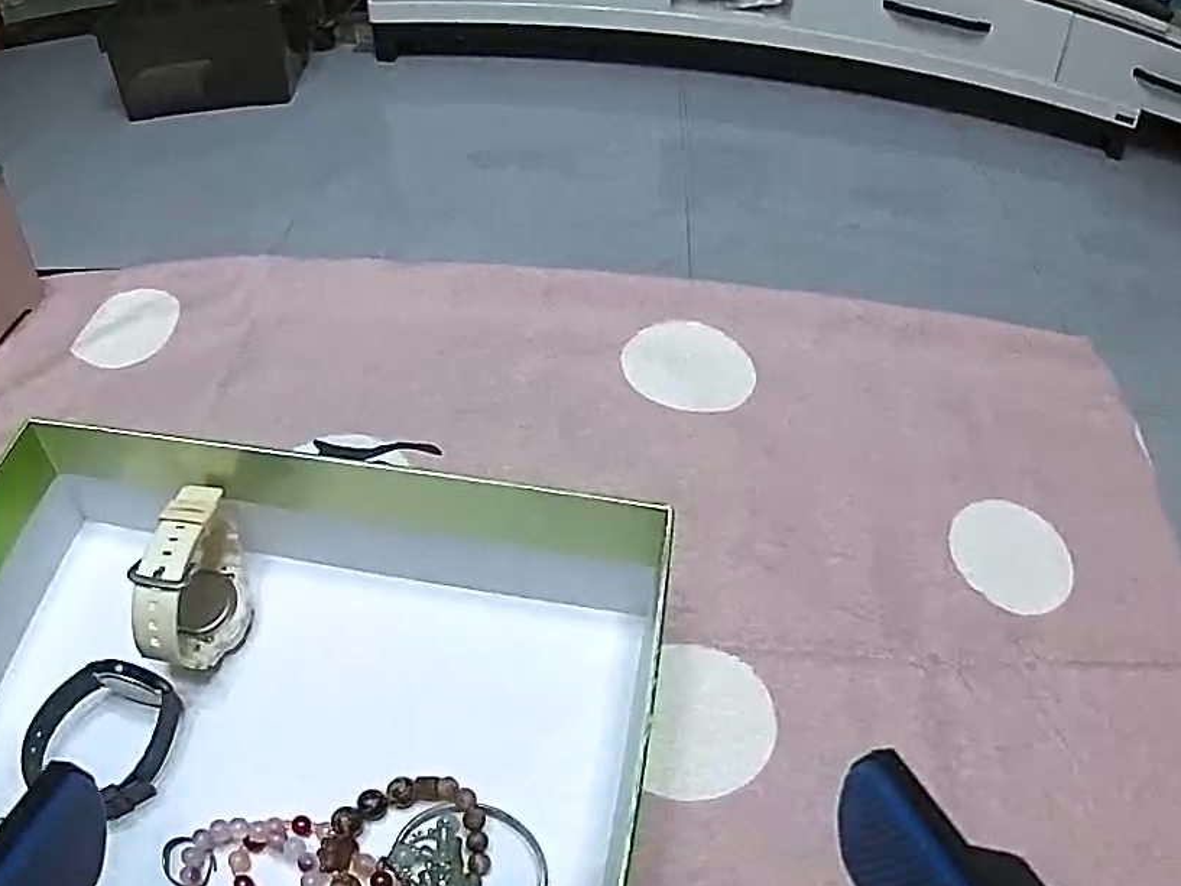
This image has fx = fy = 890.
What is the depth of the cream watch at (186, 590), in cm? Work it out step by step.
True size ~ 7.0 cm
Opposite edges: (170, 501), (201, 672)
Size in pixels = sqrt((201 - 170)**2 + (672 - 501)**2) = 174 px
Distance = focal length * true size / size in pixels = 890 * 7.0 / 174 = 35.8 cm
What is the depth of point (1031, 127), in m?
1.544
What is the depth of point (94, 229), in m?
1.378
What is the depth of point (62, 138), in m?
1.618
